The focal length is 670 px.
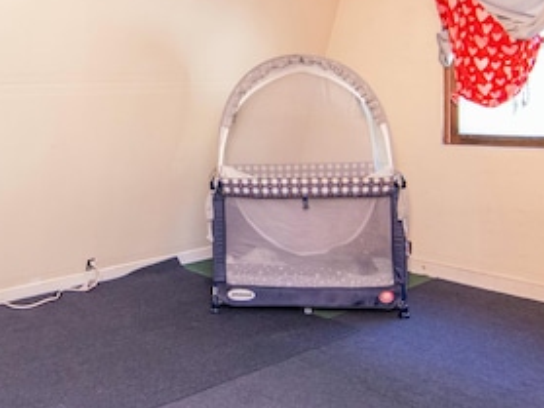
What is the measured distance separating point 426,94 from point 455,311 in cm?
157

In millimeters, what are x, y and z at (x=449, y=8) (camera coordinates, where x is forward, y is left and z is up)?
(4739, -1198, 1353)

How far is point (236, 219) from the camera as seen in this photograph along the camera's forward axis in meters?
4.22

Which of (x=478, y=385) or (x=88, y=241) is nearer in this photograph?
(x=478, y=385)

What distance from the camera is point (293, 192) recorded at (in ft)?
13.6

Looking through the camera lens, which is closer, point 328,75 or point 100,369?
point 100,369

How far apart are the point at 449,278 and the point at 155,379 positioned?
2.62 meters

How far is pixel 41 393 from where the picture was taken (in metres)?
2.95

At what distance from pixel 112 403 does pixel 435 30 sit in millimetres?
3409

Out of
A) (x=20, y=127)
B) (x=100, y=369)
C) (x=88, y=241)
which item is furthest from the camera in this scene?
(x=88, y=241)

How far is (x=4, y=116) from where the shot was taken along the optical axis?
373 cm

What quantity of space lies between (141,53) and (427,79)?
209 centimetres

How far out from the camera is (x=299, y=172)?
4.56 m

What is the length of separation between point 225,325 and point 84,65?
1787mm

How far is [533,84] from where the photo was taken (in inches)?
179

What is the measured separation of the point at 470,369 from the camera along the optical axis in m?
3.50

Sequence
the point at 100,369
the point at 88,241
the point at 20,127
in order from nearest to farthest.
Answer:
1. the point at 100,369
2. the point at 20,127
3. the point at 88,241

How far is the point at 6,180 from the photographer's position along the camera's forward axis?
3913mm

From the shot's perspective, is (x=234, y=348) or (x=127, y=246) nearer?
(x=234, y=348)

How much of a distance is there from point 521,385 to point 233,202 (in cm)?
178

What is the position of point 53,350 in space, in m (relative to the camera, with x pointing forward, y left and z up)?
(3.42, 1.14, -0.76)

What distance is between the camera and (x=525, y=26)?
14.3 ft

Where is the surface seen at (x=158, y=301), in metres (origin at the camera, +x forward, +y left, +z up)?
(4.27, 0.73, -0.62)
